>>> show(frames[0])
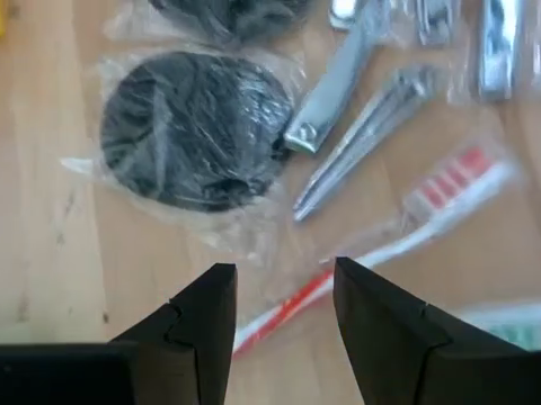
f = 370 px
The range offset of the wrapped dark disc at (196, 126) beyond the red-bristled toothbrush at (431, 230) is 2.8 cm.
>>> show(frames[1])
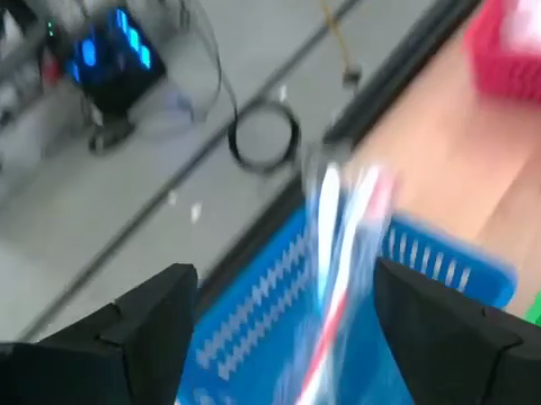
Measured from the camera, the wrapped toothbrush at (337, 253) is 20.0 cm away.
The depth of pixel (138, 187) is 175.7 cm.
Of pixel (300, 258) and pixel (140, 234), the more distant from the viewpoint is pixel (140, 234).
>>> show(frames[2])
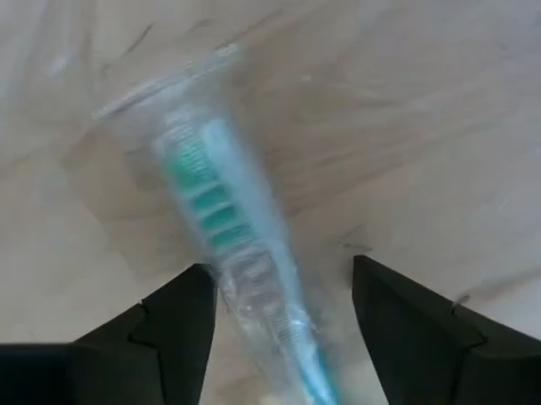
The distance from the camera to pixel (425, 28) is 9.4 cm.
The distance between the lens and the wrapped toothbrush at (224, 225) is 10.4 cm.
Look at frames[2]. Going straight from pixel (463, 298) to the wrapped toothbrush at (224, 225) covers 8.5 cm.
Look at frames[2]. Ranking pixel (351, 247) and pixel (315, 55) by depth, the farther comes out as pixel (351, 247).
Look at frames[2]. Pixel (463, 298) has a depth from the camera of 12.5 cm.
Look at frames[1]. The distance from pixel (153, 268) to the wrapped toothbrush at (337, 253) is 135.6 cm.
